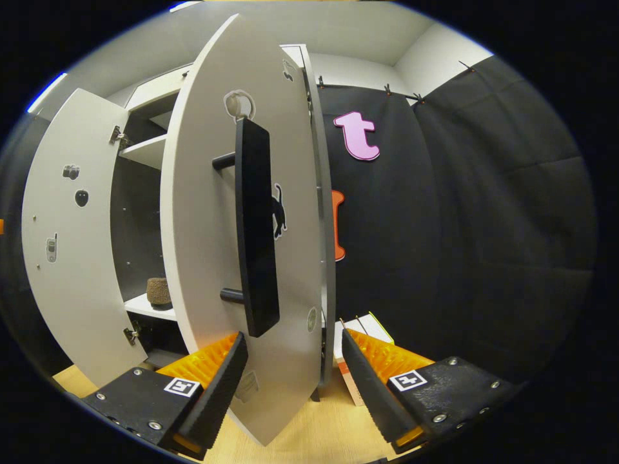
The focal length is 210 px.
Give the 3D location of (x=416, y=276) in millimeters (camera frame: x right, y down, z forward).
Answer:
(452, 206, 758)

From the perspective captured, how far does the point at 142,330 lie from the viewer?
359 mm

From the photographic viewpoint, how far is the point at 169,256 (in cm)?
10.1

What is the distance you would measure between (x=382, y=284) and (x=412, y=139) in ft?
2.437

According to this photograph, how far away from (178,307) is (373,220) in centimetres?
73.9

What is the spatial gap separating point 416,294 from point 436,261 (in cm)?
18.1

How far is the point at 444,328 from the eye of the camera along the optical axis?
2.231ft

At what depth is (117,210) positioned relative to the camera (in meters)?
0.347

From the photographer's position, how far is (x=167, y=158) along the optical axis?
10.0 cm

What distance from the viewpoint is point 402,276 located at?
0.758 meters

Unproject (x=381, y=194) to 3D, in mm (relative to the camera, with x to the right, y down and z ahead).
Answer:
(284, -167, 760)

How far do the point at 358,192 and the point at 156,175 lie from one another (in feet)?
2.407

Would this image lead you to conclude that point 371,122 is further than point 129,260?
Yes

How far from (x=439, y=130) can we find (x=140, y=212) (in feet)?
4.124

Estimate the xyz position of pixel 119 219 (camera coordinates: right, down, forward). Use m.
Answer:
(-0.481, -0.042, 0.357)

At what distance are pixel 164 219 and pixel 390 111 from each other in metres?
1.070

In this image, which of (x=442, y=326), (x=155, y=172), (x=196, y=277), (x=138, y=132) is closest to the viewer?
(x=196, y=277)

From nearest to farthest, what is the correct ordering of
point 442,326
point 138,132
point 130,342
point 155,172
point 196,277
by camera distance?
1. point 196,277
2. point 130,342
3. point 138,132
4. point 155,172
5. point 442,326

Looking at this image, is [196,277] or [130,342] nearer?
[196,277]

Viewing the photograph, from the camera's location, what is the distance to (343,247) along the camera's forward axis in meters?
0.755

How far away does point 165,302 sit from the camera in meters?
0.336

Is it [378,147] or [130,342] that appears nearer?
[130,342]

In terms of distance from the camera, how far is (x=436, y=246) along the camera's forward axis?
2.492 ft
